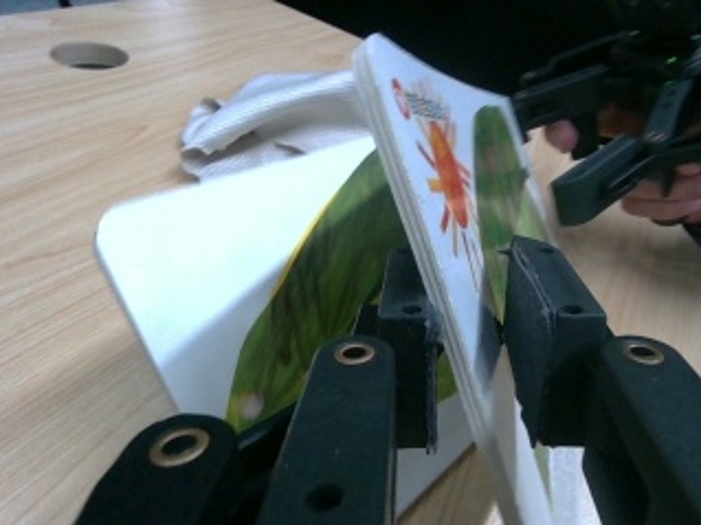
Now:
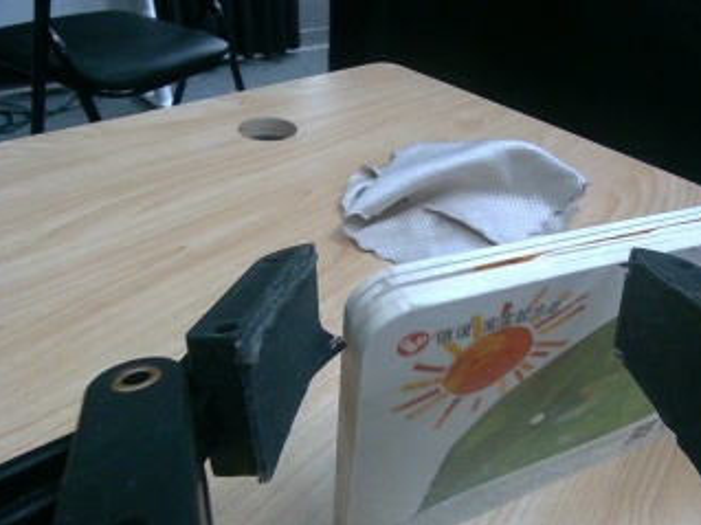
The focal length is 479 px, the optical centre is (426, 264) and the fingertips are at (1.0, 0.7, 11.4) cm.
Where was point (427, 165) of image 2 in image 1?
[274, 96]
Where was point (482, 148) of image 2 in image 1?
[333, 77]
